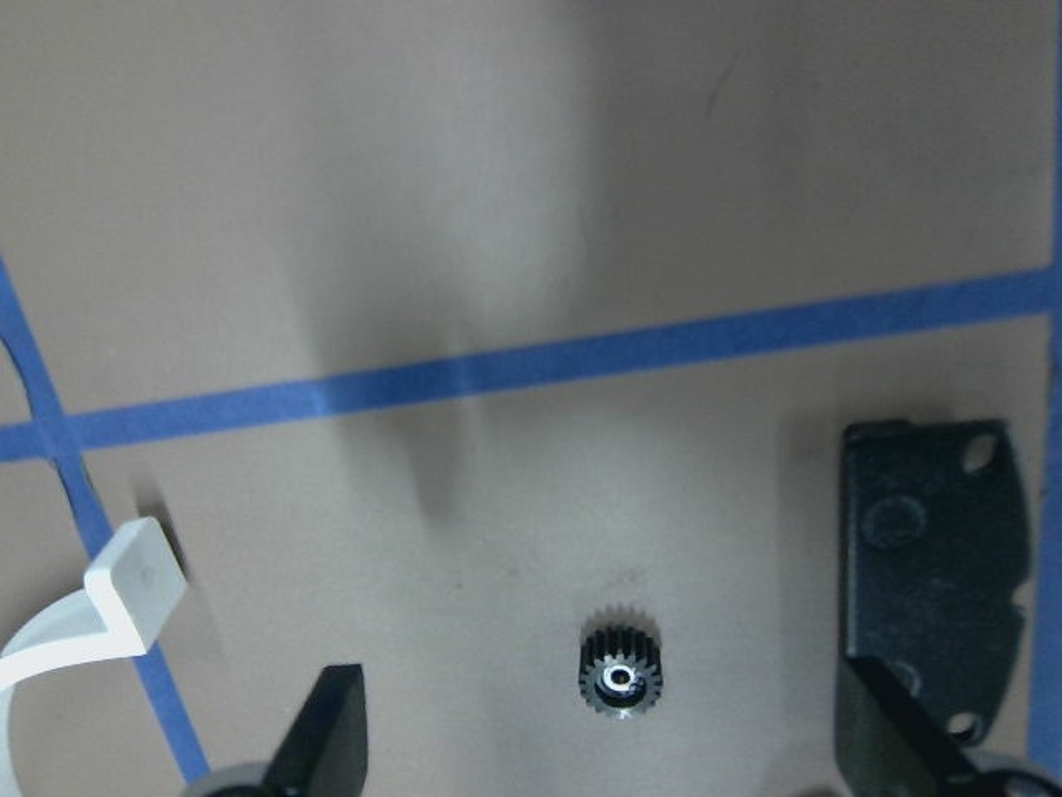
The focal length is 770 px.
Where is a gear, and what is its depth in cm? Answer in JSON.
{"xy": [621, 676], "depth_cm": 19.9}
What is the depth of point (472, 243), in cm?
17.1
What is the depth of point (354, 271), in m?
0.175
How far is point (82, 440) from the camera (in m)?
0.196
